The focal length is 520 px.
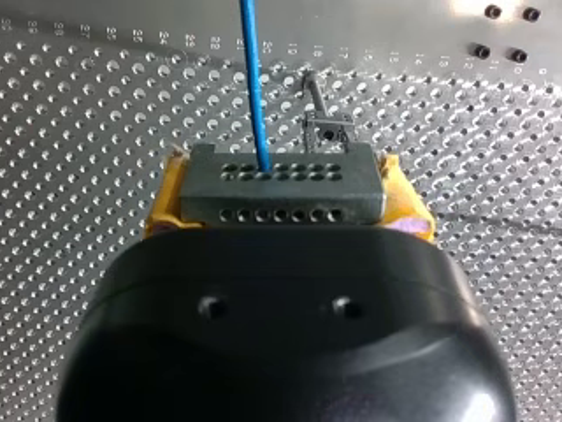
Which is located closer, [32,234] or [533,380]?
[32,234]

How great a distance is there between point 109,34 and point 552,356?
54.0cm

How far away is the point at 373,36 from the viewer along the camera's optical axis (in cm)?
41.0

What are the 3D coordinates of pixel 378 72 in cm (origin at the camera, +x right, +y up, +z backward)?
(7.8, 11.0, -42.5)

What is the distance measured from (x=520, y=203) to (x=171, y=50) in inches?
13.07

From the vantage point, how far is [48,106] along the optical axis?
42.8cm

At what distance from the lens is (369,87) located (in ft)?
1.406

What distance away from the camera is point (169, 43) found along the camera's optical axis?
407 millimetres

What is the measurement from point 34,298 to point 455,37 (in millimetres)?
453

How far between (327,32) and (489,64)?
0.429 ft

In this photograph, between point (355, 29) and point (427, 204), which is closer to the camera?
point (355, 29)

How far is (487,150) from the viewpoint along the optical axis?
458mm

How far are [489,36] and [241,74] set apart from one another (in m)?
0.193

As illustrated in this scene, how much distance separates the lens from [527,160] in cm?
46.5

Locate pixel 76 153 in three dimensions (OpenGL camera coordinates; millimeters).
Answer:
(-176, 49, -449)

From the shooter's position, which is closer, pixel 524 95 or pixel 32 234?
pixel 524 95

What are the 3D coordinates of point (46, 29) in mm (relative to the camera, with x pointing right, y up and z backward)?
(-179, 139, -400)

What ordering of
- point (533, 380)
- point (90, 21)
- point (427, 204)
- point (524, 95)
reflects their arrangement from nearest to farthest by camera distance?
point (90, 21) < point (524, 95) < point (427, 204) < point (533, 380)

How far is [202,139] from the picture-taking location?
1.463 feet

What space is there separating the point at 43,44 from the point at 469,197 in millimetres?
381

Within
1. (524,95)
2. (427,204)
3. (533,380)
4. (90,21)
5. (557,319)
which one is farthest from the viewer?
(533,380)

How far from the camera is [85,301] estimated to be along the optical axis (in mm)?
523

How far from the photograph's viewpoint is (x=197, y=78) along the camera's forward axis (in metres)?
0.421
